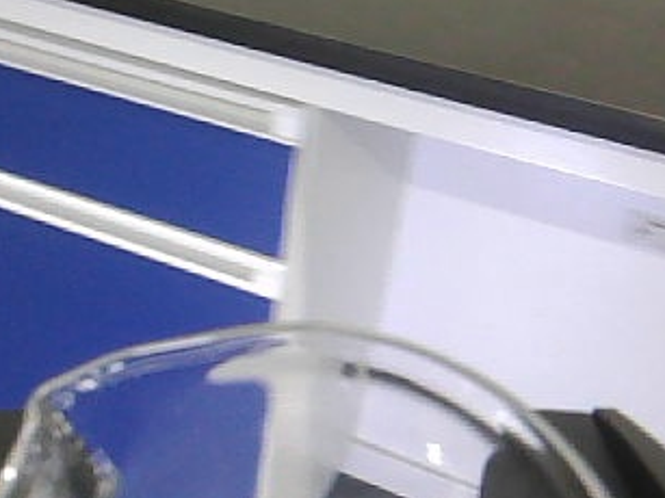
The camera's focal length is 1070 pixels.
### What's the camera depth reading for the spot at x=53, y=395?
11.5 cm.

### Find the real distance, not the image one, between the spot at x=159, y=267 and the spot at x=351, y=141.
20.5 cm.

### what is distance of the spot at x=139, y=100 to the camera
88.0 cm.

